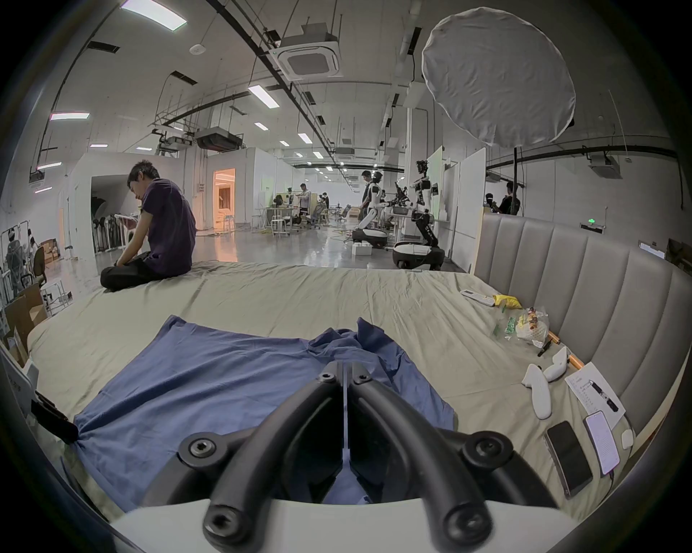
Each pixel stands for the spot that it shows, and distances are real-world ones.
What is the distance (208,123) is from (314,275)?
8028 millimetres

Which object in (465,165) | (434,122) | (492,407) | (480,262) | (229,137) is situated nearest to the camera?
(492,407)

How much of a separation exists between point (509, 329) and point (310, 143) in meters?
7.945

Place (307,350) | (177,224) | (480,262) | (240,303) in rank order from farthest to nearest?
(480,262)
(177,224)
(240,303)
(307,350)

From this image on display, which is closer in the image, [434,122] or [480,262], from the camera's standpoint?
[480,262]

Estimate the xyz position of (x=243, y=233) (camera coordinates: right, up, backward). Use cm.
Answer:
(-315.0, 134.4, -570.2)

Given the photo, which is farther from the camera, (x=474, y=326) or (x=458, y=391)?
(x=474, y=326)

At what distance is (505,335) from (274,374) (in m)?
0.596

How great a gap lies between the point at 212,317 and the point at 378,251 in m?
3.529

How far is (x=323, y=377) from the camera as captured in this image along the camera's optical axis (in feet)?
0.288

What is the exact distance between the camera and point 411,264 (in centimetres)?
260.1

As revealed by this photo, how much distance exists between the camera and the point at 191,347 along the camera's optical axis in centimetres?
36.0

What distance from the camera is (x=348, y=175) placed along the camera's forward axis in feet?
21.405

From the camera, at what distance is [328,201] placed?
6537mm

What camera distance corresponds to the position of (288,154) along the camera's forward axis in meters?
6.656

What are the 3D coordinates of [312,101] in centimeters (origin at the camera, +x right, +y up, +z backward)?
(-117.2, 605.1, -528.5)

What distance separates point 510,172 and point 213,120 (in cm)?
1143.9

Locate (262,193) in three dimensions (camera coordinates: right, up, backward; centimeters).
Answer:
(-295.6, 294.3, -649.9)

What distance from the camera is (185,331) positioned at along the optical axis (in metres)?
0.402

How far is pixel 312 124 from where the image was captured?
18.029 feet

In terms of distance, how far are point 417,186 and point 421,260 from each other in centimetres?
98.8

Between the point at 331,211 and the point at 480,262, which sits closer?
the point at 480,262

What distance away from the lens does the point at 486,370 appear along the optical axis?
34.7 cm
